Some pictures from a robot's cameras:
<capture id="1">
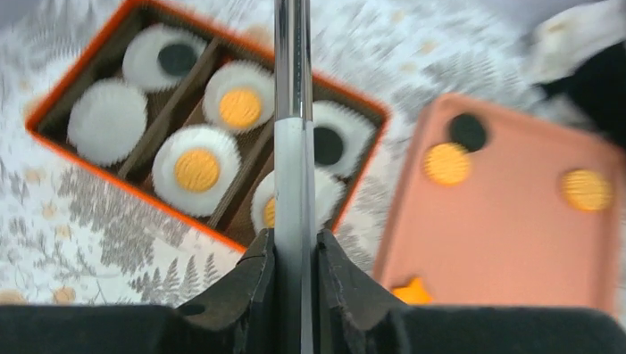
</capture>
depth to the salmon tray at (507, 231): 418 millimeters
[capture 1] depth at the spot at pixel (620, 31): 399 millimeters
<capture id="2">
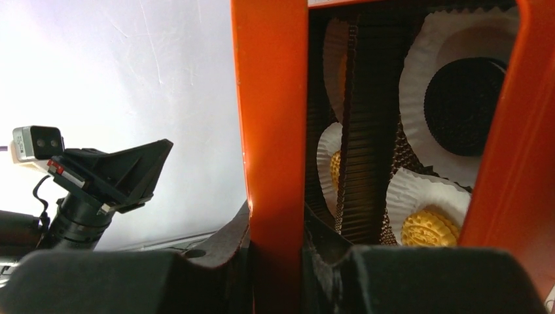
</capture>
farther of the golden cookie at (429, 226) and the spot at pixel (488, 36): the golden cookie at (429, 226)
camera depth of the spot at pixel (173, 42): 560 millimeters
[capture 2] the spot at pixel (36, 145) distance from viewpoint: 329 millimeters
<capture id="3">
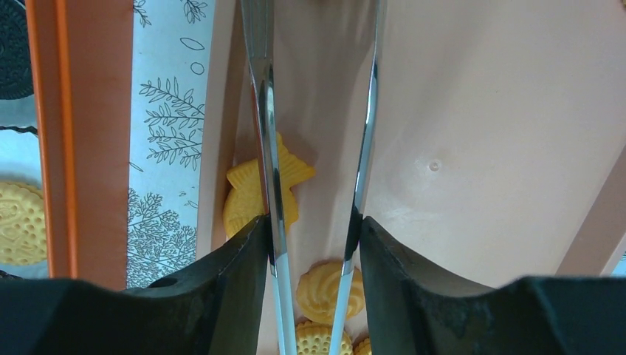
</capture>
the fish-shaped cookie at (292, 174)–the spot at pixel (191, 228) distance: 79 millimeters
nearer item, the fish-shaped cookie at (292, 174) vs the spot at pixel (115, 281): the fish-shaped cookie at (292, 174)
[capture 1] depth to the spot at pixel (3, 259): 380 millimeters
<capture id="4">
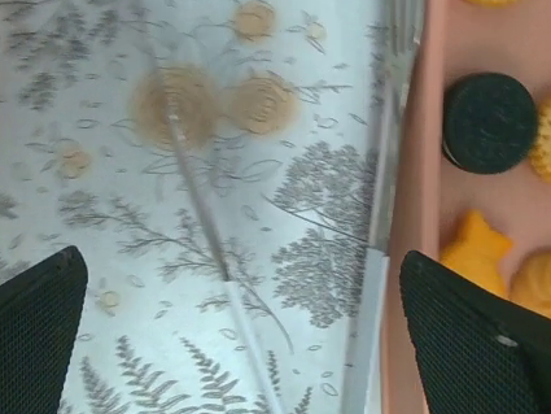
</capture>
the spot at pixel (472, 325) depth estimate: 105 millimeters
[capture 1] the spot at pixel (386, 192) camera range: 438 millimeters
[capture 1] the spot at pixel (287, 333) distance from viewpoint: 112 millimeters
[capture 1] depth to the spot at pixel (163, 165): 411 millimeters
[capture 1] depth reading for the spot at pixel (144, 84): 445 millimeters
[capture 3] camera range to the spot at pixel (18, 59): 134 millimeters
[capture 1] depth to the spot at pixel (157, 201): 361 millimeters
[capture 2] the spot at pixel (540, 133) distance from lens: 80 millimeters
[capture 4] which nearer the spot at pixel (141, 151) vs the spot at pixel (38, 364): the spot at pixel (38, 364)
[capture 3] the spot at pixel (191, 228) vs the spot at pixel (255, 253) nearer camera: the spot at pixel (255, 253)
